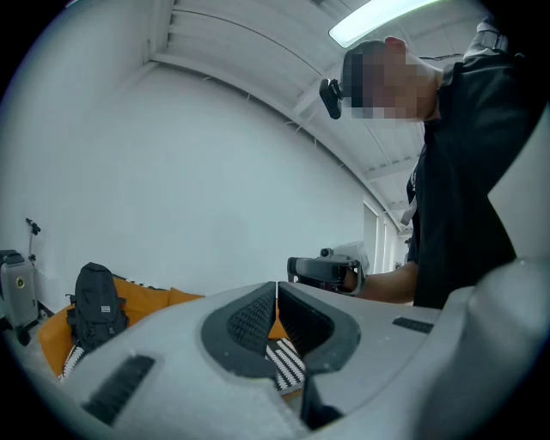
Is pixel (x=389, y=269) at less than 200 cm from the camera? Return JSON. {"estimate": false}
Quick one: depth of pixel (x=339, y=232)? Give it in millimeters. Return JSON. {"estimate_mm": 1823}
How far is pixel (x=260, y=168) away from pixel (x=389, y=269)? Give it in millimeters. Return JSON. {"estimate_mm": 5186}
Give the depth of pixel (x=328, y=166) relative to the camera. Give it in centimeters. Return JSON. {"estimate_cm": 187.1}
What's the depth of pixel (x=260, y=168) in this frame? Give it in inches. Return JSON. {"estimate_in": 48.7}
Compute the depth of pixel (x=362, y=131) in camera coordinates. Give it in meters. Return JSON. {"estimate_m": 1.428}
